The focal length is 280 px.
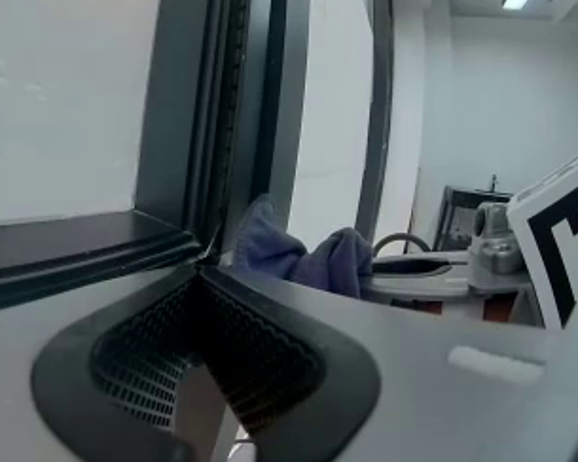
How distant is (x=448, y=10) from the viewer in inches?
95.85

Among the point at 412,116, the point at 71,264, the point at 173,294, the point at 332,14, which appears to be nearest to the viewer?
the point at 173,294

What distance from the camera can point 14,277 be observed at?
0.316 feet

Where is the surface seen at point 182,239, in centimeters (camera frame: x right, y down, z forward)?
(-7.2, 0.8, 19.4)

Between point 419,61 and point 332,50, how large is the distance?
219.3cm

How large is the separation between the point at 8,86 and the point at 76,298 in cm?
13.1

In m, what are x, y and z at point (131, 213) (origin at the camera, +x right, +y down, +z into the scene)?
(-0.123, -0.009, 0.208)

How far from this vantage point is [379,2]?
151.8 cm

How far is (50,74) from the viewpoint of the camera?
0.112 meters

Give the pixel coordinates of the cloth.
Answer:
(311, 260)

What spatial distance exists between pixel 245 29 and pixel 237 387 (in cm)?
20.2

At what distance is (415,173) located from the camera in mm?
2673

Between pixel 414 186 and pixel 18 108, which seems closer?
pixel 18 108

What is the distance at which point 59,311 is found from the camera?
6.9cm

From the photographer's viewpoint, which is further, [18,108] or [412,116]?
[412,116]

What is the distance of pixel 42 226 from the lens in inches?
5.48

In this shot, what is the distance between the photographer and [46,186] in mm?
139

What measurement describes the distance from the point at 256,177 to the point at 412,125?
8.753 ft
